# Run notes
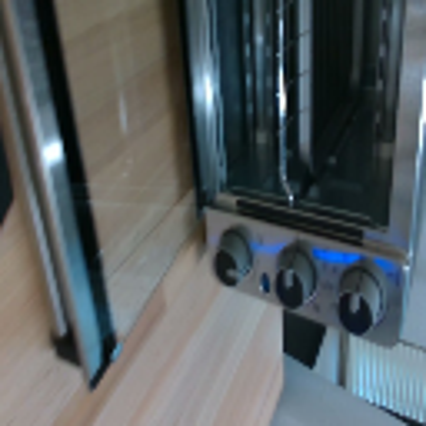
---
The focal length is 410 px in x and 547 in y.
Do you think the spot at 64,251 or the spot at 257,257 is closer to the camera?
The spot at 64,251

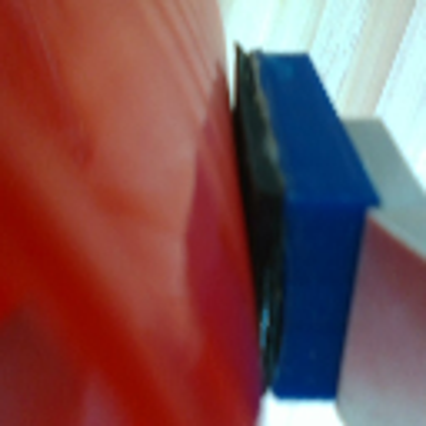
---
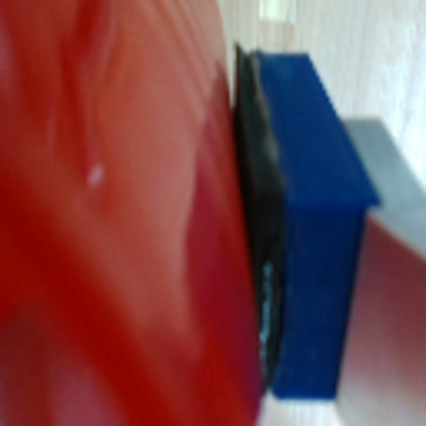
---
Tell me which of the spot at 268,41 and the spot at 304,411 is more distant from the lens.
The spot at 304,411

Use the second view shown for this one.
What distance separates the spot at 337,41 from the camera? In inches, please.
Around 13.3 inches

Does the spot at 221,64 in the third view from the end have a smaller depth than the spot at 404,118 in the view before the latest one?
No

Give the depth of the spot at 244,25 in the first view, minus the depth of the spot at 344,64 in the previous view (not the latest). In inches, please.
3.9 inches

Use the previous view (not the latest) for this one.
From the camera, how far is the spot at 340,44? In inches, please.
Around 13.3 inches

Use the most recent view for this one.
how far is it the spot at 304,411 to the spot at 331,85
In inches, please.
Around 10.6 inches

